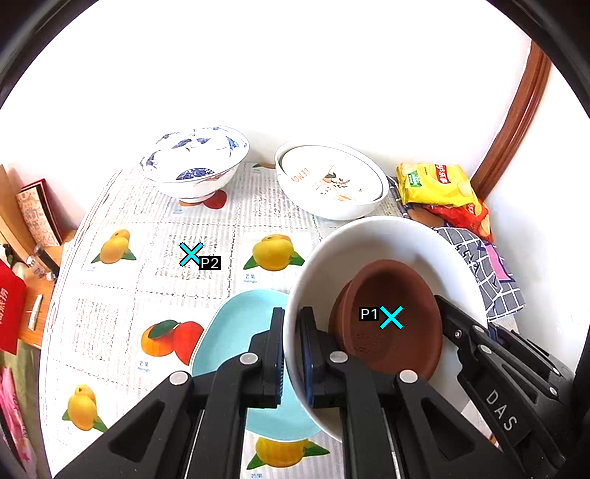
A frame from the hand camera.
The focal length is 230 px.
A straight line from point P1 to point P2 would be 25.7 cm long.
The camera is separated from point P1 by 12.1 cm.
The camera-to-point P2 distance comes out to 28.7 cm.
